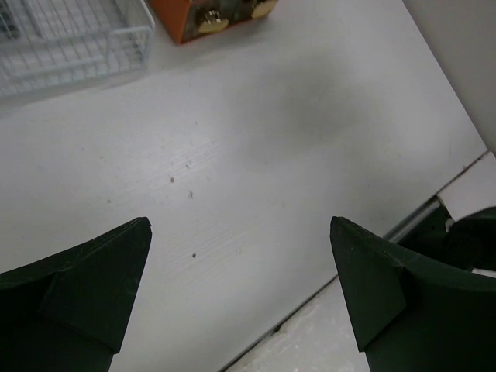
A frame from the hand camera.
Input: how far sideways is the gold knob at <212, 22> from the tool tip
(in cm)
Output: Estimate: 3.8cm left.
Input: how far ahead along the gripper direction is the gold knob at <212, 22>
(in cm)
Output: About 30.6cm, forward only.
